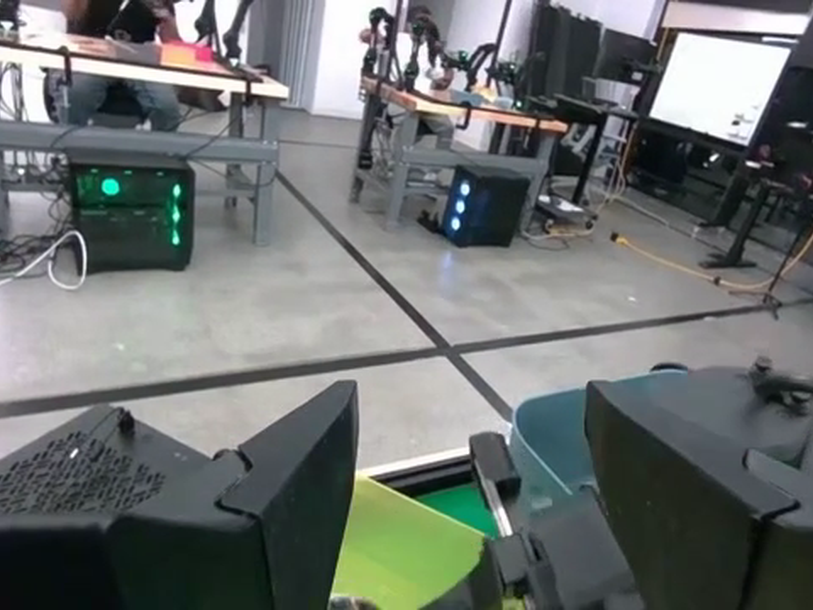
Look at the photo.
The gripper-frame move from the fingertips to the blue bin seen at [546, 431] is 10cm right, 20cm down and 31cm forward.
